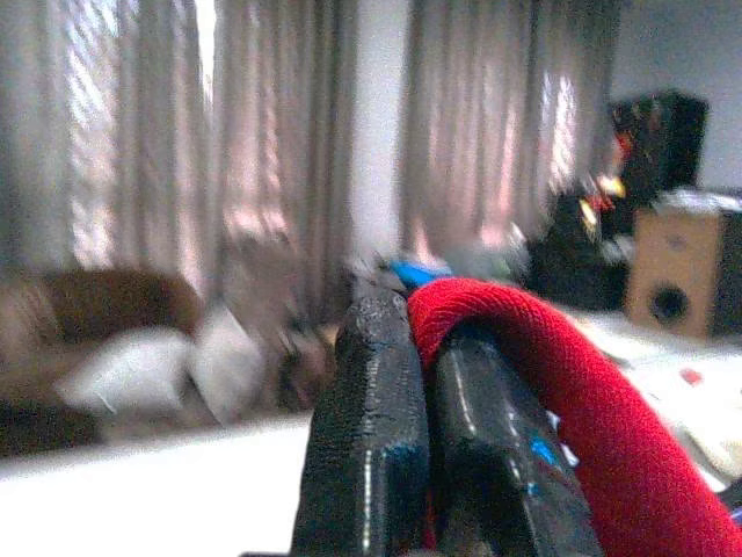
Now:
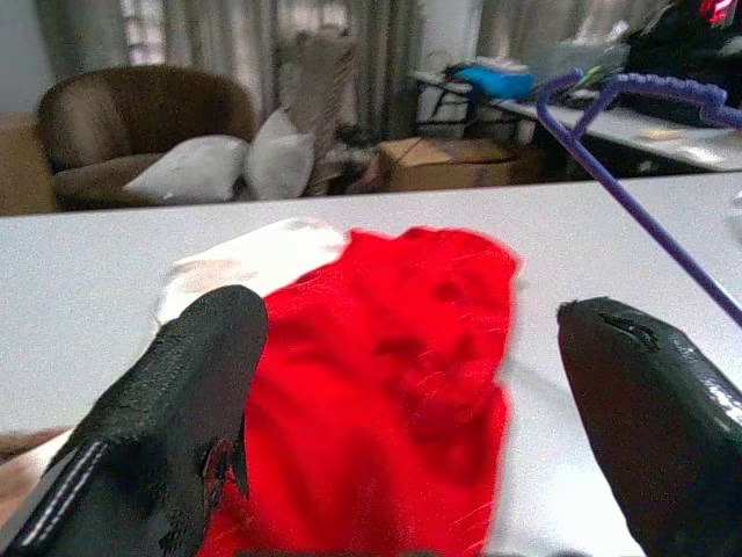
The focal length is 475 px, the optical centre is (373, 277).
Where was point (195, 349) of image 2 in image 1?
on the gripper
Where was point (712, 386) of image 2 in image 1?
on the gripper
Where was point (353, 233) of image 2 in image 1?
hidden
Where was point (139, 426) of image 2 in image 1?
on the gripper
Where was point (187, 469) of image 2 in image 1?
on the gripper
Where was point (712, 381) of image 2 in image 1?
on the gripper
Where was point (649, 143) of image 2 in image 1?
hidden
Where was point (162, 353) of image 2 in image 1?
on the gripper
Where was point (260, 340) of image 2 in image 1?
on the gripper
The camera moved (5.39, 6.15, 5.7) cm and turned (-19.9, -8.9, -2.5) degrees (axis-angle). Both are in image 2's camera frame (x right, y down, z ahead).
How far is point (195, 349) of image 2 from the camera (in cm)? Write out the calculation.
Same point in image 1: it moves with the camera, so can't triangulate
Estimated depth ≈ 7.1 cm
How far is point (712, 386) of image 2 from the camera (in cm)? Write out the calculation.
Same point in image 1: it moves with the camera, so can't triangulate
Estimated depth ≈ 6.5 cm
